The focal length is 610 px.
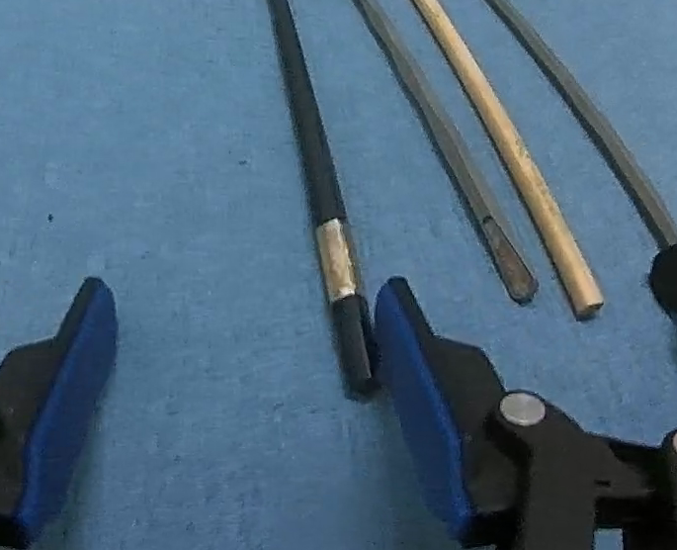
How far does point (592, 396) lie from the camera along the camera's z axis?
0.139m

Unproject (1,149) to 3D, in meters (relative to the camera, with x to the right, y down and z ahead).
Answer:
(-0.088, -0.030, 0.140)

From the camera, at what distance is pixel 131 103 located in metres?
0.158

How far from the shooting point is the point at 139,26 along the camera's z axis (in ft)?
0.575

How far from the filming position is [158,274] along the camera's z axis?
0.133 meters

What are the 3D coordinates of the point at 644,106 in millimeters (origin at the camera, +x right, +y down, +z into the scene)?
(121, -58, 209)

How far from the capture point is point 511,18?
0.716 feet

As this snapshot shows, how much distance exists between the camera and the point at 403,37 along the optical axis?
0.199 metres

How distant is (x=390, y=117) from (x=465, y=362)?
0.099 metres

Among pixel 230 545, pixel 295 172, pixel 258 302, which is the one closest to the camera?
pixel 230 545

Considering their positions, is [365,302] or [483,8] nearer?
[365,302]

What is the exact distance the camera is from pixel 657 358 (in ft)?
0.485

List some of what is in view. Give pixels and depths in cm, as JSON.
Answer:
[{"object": "black chopstick", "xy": [304, 132], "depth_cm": 16.0}]

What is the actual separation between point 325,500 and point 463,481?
48 millimetres

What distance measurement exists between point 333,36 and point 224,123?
0.057 m

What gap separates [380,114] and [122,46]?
0.270ft

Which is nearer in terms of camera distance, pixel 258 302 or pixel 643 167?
pixel 258 302

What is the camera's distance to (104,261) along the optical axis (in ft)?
0.430
